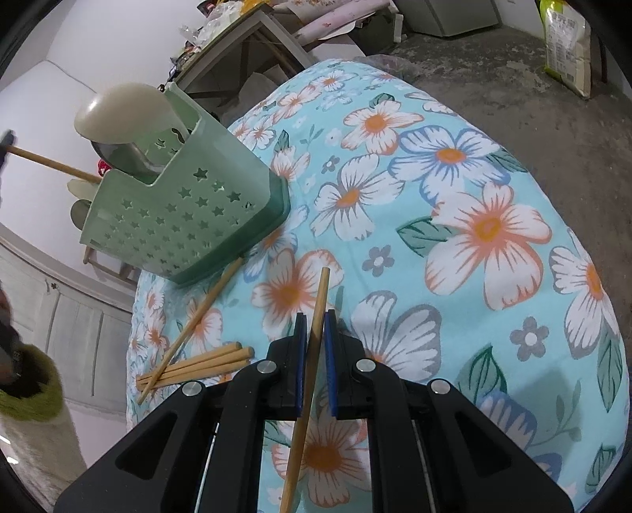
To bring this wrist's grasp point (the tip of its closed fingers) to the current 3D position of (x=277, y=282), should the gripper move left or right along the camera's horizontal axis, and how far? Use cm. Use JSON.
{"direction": "left", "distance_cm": 2.5}

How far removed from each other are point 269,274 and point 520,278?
15.4 cm

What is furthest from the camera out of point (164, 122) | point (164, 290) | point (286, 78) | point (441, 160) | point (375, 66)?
point (286, 78)

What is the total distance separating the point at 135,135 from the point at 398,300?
0.153 m

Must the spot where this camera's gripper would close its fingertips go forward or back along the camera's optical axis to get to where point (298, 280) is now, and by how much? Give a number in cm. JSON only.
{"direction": "forward", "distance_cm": 2.4}

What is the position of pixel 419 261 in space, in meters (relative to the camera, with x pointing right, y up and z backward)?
(0.052, 0.000, -0.110)

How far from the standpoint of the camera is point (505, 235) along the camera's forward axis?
0.087 m

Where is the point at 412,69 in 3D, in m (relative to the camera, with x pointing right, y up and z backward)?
(0.519, 1.004, -0.896)

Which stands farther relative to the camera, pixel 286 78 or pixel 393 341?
pixel 286 78

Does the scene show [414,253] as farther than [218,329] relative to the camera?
No

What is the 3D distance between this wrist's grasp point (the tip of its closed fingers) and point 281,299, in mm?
37

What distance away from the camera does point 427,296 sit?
10.1cm

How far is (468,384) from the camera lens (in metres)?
0.074

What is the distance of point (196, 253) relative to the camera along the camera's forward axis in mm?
209

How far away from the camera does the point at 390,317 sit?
0.108 m

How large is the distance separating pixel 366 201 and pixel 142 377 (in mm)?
327

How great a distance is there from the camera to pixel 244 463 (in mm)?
40

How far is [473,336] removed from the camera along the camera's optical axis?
3.20 inches

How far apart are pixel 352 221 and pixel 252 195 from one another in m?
0.081

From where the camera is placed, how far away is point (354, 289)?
12.7 centimetres

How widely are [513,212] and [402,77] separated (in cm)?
129.0

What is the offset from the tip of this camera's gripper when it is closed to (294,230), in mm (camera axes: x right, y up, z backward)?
(-14, 58, -46)

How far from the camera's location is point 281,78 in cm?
113.3

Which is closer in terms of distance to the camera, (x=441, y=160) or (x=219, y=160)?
(x=441, y=160)

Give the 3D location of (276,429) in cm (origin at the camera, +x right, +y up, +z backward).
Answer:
(-2.1, -9.8, -11.6)

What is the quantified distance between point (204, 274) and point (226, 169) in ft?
0.380

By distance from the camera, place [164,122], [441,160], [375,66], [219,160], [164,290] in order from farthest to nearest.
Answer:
[375,66] > [164,290] > [219,160] > [441,160] > [164,122]
